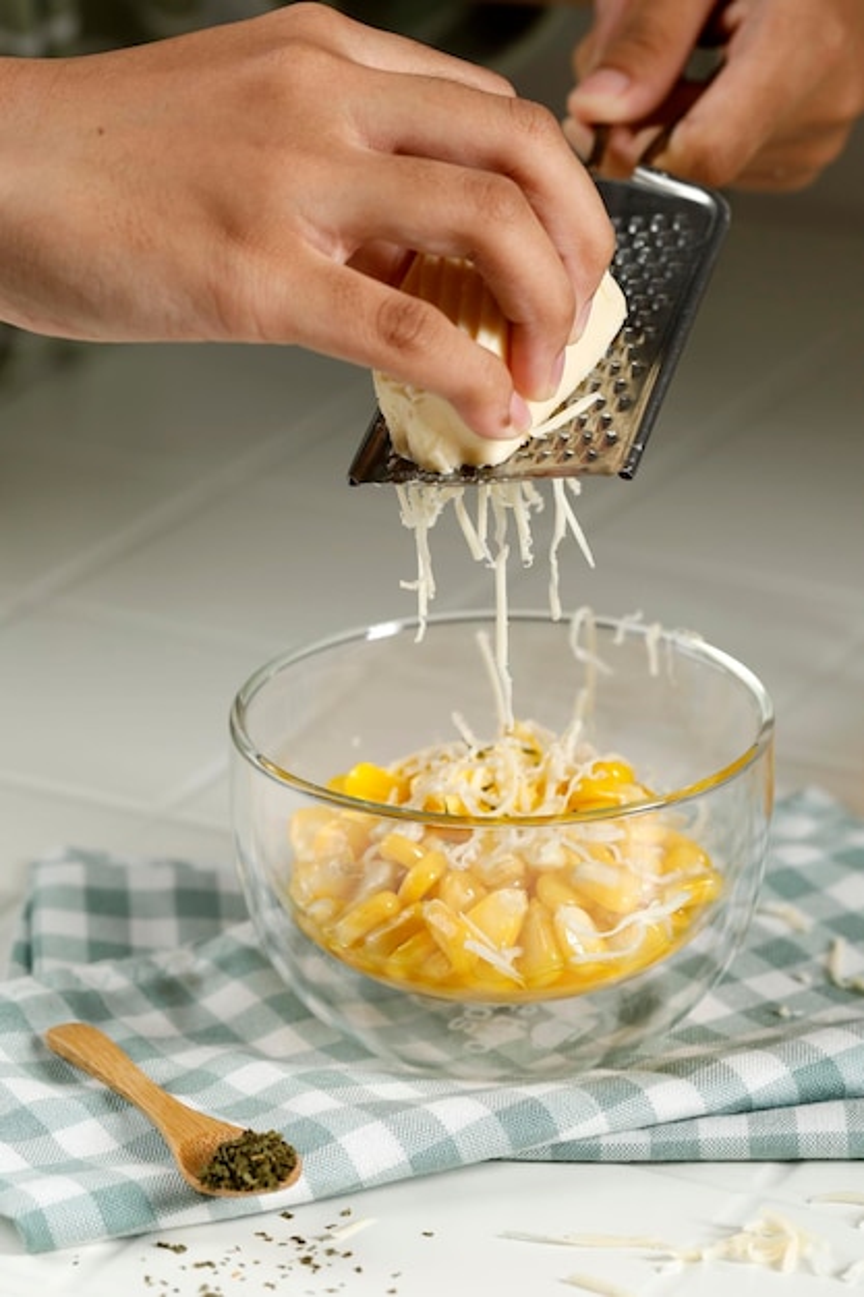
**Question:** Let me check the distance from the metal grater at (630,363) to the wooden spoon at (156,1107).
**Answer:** 8.0 inches.

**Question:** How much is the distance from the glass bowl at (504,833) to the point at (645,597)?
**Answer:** 14.4 inches.

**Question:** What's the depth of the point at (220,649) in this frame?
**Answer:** 43.8 inches.

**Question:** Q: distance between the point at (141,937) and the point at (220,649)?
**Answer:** 8.6 inches.

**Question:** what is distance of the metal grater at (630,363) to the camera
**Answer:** 33.3 inches.

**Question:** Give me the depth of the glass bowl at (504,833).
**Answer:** 31.3 inches.

